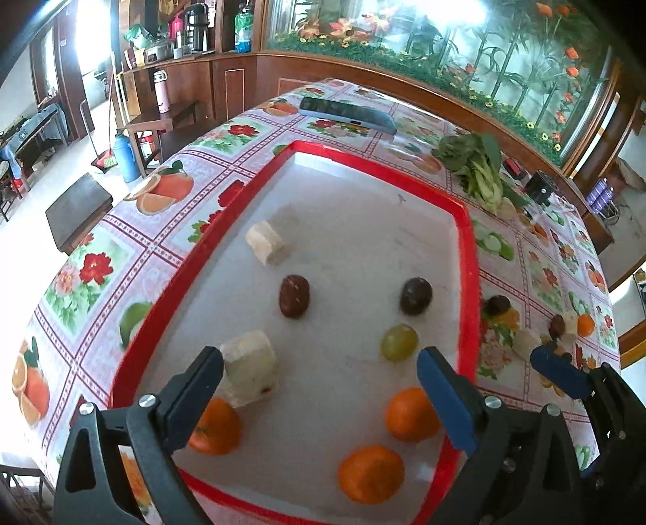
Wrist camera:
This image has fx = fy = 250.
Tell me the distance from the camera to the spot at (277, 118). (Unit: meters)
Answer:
about 0.309 metres
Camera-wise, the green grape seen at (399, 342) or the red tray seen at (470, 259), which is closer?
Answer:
the green grape
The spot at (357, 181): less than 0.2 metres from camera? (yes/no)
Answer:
no
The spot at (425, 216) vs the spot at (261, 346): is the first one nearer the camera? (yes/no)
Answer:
no
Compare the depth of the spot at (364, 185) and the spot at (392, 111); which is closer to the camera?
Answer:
the spot at (364, 185)
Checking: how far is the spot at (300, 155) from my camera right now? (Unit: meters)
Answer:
about 0.243 metres
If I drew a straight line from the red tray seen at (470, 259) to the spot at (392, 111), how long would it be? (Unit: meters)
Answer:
about 0.386 metres
